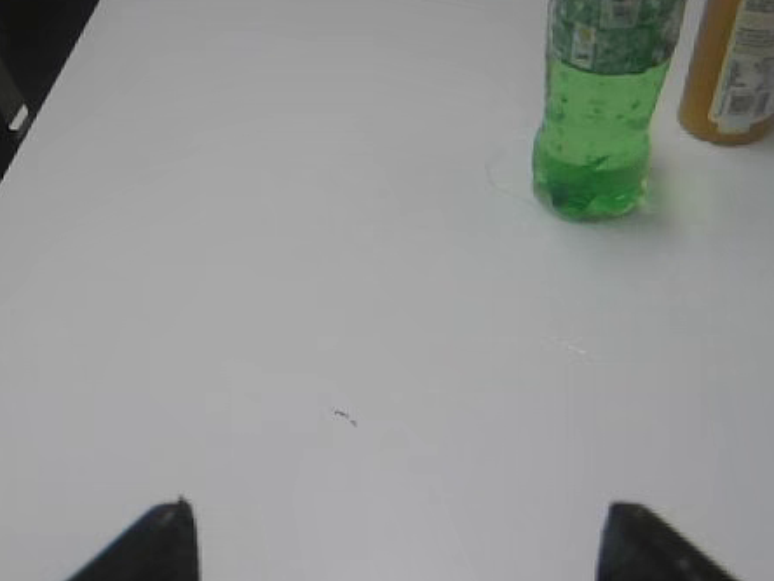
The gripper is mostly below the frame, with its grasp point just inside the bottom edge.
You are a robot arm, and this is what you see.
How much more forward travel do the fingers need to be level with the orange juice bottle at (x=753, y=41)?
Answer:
approximately 37.2 cm
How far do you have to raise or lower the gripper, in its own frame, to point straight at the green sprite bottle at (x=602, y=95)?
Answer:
up by 3.9 cm
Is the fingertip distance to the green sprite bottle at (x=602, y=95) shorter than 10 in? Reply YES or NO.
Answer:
NO
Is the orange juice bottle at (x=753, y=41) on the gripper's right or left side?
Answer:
right
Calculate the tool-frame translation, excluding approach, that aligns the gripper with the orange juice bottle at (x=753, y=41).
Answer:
right by 19.0 cm, up by 6.1 cm
